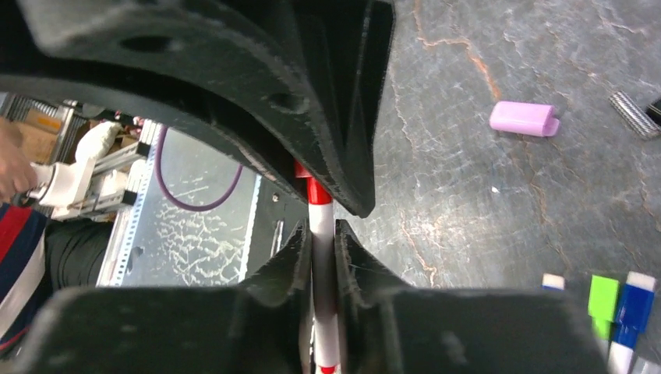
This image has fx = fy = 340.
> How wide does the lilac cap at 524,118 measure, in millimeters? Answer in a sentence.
Measured across, the lilac cap at 524,118 comes to 23 mm.
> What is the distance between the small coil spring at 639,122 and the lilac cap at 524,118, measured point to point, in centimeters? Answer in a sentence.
The lilac cap at 524,118 lies at a distance from the small coil spring at 639,122 of about 6.6 cm.
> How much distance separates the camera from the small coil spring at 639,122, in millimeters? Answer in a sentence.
The small coil spring at 639,122 has a depth from the camera of 218 mm.
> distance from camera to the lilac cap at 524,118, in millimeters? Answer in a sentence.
The lilac cap at 524,118 sits 248 mm from the camera.
